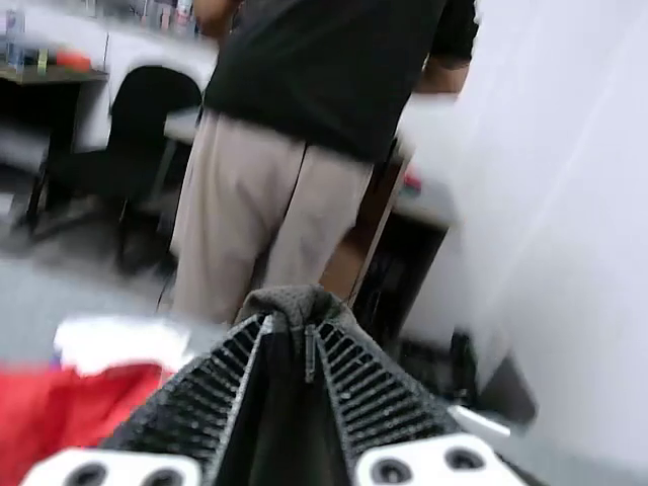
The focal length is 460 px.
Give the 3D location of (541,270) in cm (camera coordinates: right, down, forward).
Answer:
(56.9, 8.3, 114.7)

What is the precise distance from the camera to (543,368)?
43.50 inches

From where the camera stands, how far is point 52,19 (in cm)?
191.1

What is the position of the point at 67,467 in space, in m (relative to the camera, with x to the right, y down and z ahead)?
(-0.038, 0.036, 0.072)

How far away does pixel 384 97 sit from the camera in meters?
0.691

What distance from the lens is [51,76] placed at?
72.52 inches

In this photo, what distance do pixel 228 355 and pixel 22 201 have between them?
7.777 ft

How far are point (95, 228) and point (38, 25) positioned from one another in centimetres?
87.1

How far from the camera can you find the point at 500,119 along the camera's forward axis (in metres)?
1.249

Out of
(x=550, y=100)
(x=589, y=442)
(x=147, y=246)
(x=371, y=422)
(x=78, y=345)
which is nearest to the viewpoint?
(x=371, y=422)

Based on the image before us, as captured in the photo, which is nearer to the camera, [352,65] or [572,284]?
[352,65]

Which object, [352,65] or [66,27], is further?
[66,27]

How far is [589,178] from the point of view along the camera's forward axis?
101.4 centimetres

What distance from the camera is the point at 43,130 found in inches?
78.26

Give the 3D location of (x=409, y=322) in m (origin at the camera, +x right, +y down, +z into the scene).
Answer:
(0.316, 0.274, 1.486)

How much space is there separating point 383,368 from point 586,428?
1068mm

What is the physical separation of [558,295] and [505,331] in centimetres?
23.5

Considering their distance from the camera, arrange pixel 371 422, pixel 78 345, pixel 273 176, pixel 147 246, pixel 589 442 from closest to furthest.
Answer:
1. pixel 371 422
2. pixel 78 345
3. pixel 273 176
4. pixel 589 442
5. pixel 147 246

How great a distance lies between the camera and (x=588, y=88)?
103.0 centimetres

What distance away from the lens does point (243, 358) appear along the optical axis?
10.5 cm

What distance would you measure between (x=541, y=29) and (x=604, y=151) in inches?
14.68

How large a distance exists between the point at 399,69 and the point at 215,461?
0.681 m
